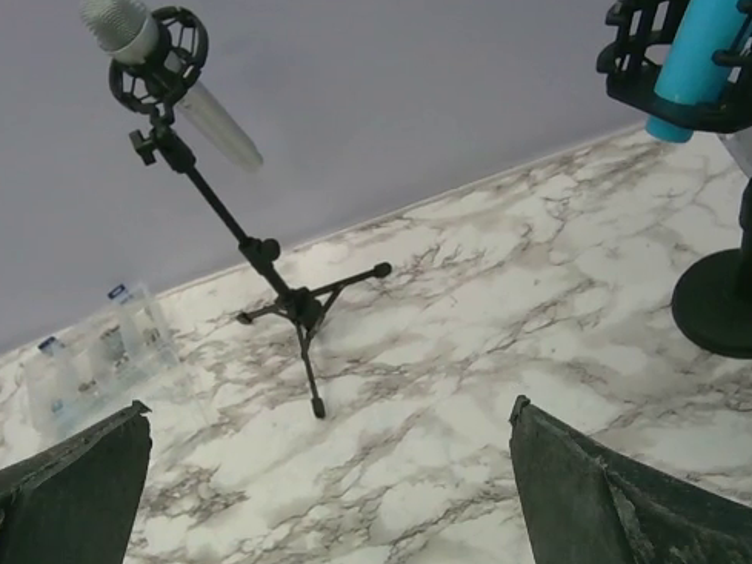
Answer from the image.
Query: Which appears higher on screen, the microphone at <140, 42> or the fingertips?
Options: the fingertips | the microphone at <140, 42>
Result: the microphone at <140, 42>
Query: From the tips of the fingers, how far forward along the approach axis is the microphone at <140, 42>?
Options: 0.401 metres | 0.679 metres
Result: 0.401 metres
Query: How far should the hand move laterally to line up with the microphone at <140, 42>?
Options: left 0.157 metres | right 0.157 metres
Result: left 0.157 metres
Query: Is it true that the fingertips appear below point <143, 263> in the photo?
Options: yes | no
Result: yes
